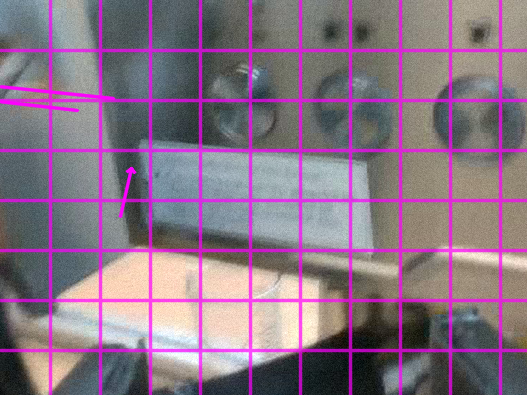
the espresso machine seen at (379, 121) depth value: 20.3cm
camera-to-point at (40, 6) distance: 23.9cm
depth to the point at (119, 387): 8.6cm
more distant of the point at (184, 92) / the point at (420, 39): The point at (184, 92)
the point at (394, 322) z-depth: 28.4cm
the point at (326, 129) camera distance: 21.1cm
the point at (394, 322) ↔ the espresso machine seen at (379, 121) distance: 10.1cm
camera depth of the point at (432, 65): 19.1cm
